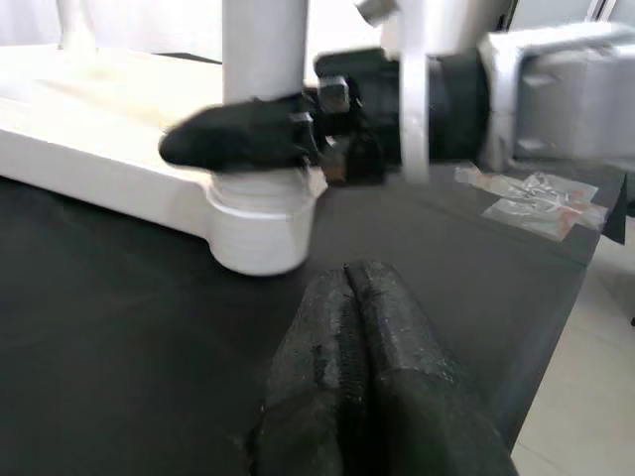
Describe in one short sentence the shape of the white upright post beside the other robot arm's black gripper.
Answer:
It is cylindrical.
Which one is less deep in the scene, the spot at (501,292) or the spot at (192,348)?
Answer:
the spot at (192,348)
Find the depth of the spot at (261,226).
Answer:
22.3 cm
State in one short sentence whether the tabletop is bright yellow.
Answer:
No, the tabletop is dark grey or black.
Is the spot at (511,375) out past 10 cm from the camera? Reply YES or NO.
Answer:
YES
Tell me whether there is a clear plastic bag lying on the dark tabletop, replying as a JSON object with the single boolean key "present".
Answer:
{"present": true}
